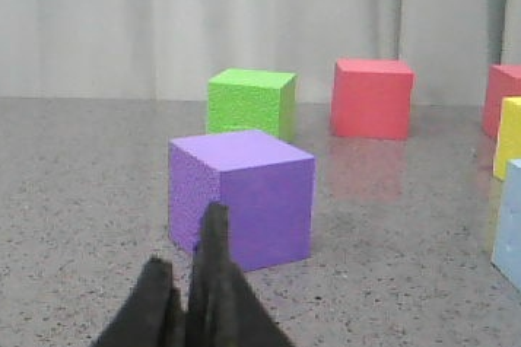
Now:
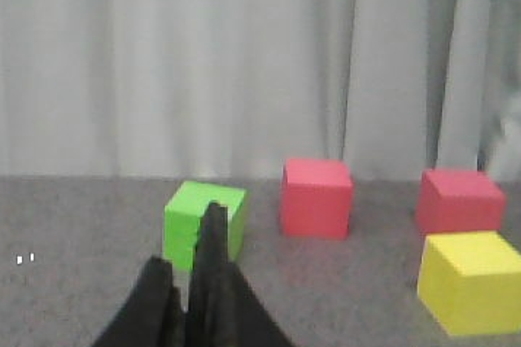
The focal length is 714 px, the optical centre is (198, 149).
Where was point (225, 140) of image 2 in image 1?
[269, 59]
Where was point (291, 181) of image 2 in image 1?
[345, 69]
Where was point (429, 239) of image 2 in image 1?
[509, 101]
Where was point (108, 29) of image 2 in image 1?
out of view
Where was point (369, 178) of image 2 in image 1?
[426, 102]
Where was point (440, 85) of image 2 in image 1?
out of view
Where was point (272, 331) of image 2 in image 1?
on the gripper
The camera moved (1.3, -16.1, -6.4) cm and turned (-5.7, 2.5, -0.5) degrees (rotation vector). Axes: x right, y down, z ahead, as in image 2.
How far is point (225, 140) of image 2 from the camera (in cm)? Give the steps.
Match in image 1: (269, 59)
Lens distortion: small
With the camera's turn undone = (269, 59) rotated by (5.7, -2.5, 0.5) degrees = (240, -13)
Shift in y = -13 - 140 = -153 px
Pixels from centre = -13 - 149 = -162 px
Depth = (focal length × move down - pixels from centre × move ahead) / shift = (714 × (-16.1) - (-162) × (-6.4)) / (-153) = (-11495.4 - 1036.8) / (-153) = -12532.2 / (-153) = 81.9 cm
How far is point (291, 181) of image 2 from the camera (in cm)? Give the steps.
Match in image 1: (345, 69)
Lens distortion: small
With the camera's turn undone = (345, 69) rotated by (5.7, -2.5, 0.5) degrees = (316, -2)
Shift in y = -2 - 181 = -183 px
Pixels from centre = -2 - 149 = -151 px
Depth = (focal length × move down - pixels from centre × move ahead) / shift = (714 × (-16.1) - (-151) × (-6.4)) / (-183) = (-11495.4 - 966.4) / (-183) = -12461.8 / (-183) = 68.1 cm
